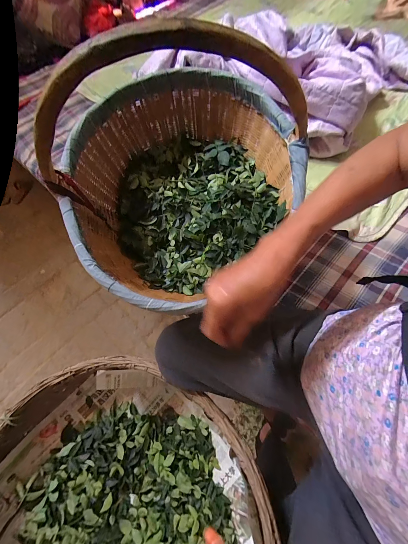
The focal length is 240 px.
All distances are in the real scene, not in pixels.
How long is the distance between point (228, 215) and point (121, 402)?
0.528 metres

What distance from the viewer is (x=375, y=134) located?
0.747 m

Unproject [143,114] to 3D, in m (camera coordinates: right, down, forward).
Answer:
(-0.137, -0.362, 0.561)

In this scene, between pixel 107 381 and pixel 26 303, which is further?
pixel 26 303

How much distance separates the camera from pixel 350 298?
0.508m

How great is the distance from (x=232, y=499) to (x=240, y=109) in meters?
0.829

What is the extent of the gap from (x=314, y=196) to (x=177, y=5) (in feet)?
5.527

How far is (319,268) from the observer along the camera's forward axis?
54.1 cm

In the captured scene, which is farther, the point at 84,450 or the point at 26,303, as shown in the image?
the point at 26,303

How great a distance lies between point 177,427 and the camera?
0.579 meters

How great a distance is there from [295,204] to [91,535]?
2.533 feet

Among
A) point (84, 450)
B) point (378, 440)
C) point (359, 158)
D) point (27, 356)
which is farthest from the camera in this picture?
point (27, 356)

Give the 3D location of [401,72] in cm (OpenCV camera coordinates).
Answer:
(66.8, -67.5, 82.3)

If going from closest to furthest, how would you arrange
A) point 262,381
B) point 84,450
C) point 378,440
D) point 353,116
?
point 378,440
point 262,381
point 84,450
point 353,116

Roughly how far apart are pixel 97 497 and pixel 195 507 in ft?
0.706

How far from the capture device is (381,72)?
812 mm

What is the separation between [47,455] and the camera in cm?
57.5

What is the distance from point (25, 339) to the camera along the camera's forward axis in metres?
1.180

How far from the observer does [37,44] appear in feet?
3.606

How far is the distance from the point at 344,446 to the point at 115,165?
644 mm

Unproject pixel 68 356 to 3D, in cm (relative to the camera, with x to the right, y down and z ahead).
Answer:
(-62.1, 38.6, 112.9)

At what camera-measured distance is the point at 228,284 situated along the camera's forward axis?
0.887ft

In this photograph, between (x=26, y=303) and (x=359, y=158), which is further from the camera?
(x=26, y=303)
